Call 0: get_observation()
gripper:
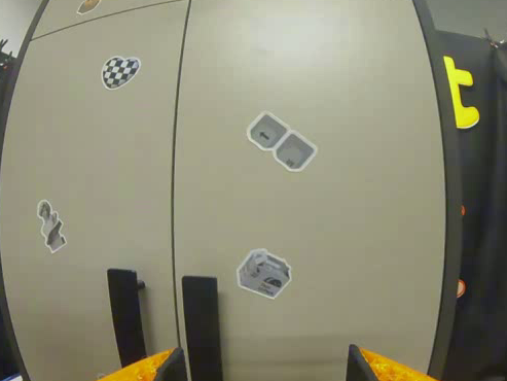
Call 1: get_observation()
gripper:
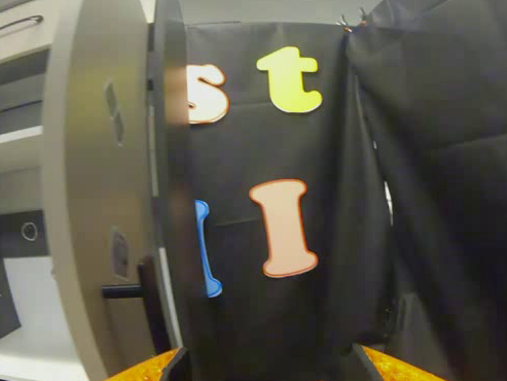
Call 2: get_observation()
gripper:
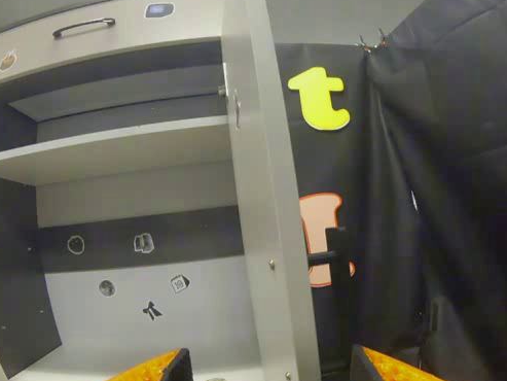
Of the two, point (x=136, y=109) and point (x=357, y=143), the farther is point (x=357, y=143).
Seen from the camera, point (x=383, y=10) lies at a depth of 1199 mm.
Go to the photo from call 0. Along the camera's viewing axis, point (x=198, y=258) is 283 mm out.
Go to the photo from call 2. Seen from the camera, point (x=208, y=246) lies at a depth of 699 mm.
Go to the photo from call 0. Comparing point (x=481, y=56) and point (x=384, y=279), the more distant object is point (x=481, y=56).
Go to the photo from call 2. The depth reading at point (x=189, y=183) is 719 mm.
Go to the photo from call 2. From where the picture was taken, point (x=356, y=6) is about 1203 mm away.
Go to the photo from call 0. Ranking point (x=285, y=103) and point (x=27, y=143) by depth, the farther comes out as point (x=27, y=143).
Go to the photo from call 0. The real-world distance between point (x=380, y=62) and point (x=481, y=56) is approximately 874 mm.
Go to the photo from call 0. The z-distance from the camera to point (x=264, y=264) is 274 mm.
